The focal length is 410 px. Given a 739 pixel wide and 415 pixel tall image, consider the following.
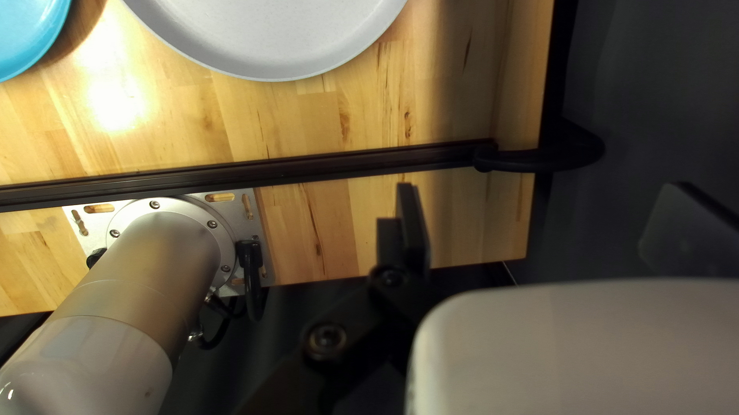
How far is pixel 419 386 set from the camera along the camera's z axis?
0.066m

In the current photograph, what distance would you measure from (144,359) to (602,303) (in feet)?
0.932

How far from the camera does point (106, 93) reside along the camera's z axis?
0.354 meters

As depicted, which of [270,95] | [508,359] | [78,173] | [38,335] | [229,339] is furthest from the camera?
[229,339]

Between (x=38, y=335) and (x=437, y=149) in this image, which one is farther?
(x=437, y=149)

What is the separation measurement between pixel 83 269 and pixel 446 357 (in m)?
0.488

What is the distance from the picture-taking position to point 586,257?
0.471m

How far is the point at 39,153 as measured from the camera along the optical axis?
37.6cm

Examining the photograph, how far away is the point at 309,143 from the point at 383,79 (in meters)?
0.091

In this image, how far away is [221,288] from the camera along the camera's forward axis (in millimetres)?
452

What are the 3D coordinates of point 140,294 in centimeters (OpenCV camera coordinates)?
(-16.5, 6.5, 29.9)

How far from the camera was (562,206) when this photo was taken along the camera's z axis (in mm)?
493

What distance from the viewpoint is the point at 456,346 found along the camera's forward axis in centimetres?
6.9

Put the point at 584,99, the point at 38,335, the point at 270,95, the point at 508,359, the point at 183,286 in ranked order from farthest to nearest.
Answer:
the point at 584,99
the point at 270,95
the point at 183,286
the point at 38,335
the point at 508,359

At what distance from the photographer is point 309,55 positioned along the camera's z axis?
13.46 inches

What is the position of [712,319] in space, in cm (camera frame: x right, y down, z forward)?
(6.0, 2.0, 7.0)

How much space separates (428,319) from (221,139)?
1.138ft

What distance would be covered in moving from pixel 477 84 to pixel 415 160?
0.088 m

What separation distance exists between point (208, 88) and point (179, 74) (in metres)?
0.025

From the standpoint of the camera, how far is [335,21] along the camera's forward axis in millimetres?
333

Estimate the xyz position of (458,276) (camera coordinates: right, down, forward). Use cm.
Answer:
(11.1, 8.4, 48.7)

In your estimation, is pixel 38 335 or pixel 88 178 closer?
pixel 38 335
